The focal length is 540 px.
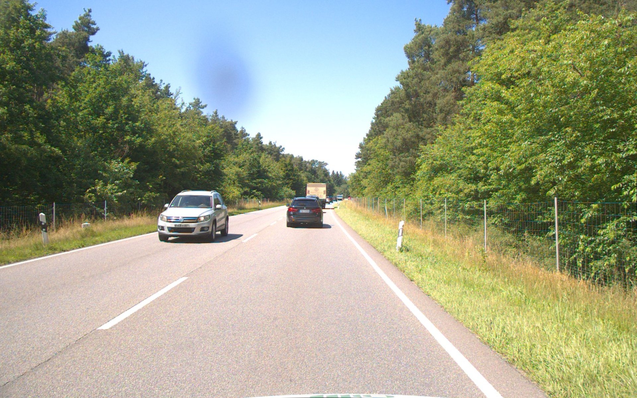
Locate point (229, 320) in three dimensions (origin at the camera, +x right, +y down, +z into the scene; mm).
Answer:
(-1182, 1482, 6696)

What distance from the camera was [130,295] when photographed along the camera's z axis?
8141 millimetres

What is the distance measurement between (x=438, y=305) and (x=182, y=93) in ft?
129

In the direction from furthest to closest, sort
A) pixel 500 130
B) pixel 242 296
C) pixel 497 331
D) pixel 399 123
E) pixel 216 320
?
pixel 399 123 > pixel 500 130 > pixel 242 296 > pixel 216 320 > pixel 497 331

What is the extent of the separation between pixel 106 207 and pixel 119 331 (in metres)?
22.4

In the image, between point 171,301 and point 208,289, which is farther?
point 208,289

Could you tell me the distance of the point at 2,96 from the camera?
27.9 m

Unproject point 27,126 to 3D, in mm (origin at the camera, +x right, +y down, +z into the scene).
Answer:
(-15039, -3338, 27220)

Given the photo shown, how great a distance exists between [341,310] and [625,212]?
28.6 ft

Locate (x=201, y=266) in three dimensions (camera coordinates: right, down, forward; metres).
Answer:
(-2.65, 1.46, 11.60)

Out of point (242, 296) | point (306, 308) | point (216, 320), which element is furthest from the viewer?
point (242, 296)

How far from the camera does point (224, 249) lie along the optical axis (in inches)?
597

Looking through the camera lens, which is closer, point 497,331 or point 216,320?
point 497,331

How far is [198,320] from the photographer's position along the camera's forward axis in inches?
258

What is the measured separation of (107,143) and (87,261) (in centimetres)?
2659

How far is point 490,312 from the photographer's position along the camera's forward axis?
6.50 m

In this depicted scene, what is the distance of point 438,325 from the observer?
21.3 feet

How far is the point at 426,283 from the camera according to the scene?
30.3ft

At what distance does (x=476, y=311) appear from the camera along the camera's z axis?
6691 millimetres

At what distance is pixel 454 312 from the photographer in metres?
7.19

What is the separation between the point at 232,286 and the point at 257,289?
1.83ft

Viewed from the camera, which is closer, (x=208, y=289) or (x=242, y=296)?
(x=242, y=296)

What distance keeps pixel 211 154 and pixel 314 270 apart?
153 ft
